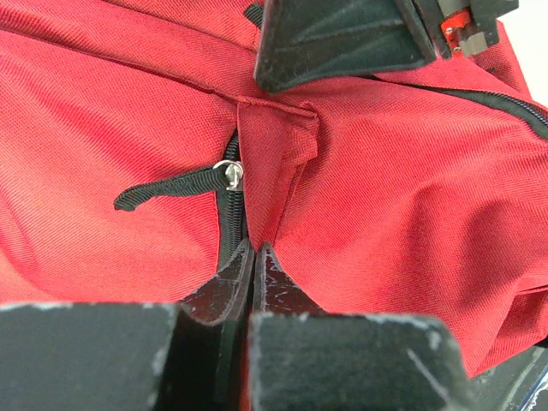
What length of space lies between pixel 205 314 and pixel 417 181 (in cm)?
13.8

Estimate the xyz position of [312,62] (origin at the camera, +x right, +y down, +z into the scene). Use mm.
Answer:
(16, -58, 133)

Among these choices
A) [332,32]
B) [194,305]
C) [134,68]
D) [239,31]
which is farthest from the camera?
[239,31]

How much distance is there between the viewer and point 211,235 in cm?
15.9

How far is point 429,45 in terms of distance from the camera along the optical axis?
0.371 ft

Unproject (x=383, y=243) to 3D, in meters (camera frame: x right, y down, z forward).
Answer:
(0.060, 0.019, 0.181)

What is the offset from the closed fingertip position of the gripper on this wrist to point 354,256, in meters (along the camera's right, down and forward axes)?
(0.050, 0.008, 0.029)

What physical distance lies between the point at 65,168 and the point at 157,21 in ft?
0.27

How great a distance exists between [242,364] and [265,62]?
114mm

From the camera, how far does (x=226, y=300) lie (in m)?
0.08

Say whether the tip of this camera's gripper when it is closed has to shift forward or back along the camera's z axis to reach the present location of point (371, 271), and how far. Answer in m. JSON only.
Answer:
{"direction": "forward", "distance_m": 0.034}

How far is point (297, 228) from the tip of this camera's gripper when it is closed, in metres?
0.03

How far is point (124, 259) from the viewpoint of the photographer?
0.18 m

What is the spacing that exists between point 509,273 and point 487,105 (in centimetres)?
8.5

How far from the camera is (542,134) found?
16.4cm

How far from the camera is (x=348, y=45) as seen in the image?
123 mm

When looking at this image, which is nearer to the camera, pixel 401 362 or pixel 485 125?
pixel 401 362

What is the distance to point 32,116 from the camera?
0.15 metres

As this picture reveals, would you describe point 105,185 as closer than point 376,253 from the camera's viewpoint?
Yes

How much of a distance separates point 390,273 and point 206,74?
0.14 meters

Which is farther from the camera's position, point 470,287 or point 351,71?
point 470,287

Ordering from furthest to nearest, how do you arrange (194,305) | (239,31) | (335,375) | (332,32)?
(239,31)
(332,32)
(194,305)
(335,375)

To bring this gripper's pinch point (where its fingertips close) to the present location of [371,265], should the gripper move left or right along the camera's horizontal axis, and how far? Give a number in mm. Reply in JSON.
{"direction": "right", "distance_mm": 60}

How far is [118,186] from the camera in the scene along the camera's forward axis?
157 mm

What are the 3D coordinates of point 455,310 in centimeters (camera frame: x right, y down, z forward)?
(9.7, 5.4, 17.6)

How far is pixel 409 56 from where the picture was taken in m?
0.12

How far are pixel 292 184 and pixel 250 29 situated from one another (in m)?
0.08
